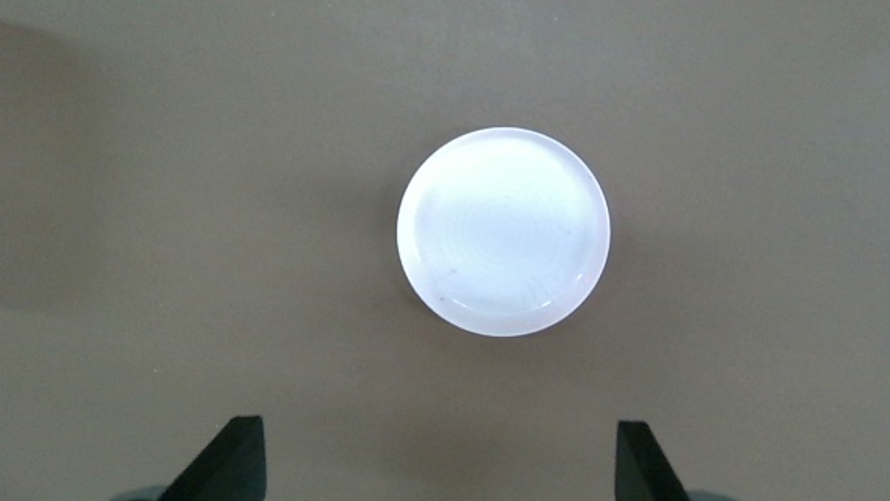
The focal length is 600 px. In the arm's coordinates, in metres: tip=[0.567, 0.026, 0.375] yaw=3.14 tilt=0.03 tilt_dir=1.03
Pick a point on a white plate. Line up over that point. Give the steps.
White plate: pixel (504, 217)
Going straight down, the gripper lands at: (476, 223)
Gap right in the picture ≈ 0.025 m
Gap up in the picture ≈ 0.005 m
Picture right, in the arm's axes = (cos(yaw), sin(yaw)) = (cos(3.14), sin(3.14)) = (-1.000, 0.002)
Picture up, in the arm's axes = (-sin(yaw), cos(yaw)) = (-0.002, -1.000)
Move = gap right × picture right + gap up × picture up = 0.025 × (-1.000, 0.002) + 0.005 × (-0.002, -1.000) = (-0.025, -0.005) m
New position = tip + move = (0.567, 0.026) + (-0.025, -0.005) = (0.542, 0.021) m
Distance to move = √((-0.025)² + (-0.005)²) = 0.025 m
Lined up already (within 0.02 m)? 0.025 ≥ 0.02, so no
